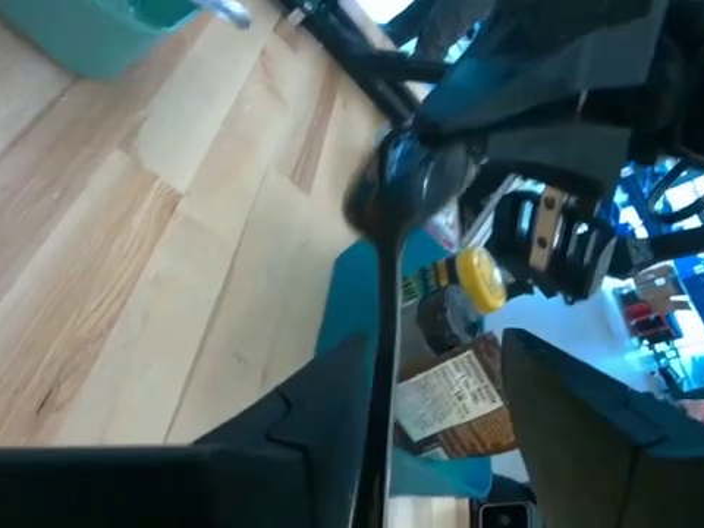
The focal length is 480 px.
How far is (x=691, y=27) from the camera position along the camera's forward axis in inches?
6.07

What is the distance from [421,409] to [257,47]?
337mm

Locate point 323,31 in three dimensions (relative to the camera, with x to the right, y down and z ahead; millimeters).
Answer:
(-29, -248, 512)

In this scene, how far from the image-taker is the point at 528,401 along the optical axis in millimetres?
86

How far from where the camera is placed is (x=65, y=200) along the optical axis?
0.249 meters

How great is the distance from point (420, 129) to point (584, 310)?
4278mm

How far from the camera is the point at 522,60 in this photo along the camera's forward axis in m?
0.140

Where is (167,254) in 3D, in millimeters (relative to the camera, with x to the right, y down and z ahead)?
(-103, -5, 279)

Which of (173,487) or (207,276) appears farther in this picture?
(207,276)

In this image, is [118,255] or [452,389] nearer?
[118,255]

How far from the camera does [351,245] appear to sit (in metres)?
0.384

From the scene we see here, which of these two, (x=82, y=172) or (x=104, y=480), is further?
(x=82, y=172)

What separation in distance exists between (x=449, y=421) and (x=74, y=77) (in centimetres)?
29.4

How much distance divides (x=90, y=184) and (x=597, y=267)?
10.08 inches

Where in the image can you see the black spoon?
[404,182]

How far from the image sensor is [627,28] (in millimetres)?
137

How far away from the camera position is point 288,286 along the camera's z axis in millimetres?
341

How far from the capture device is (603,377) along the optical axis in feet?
0.248
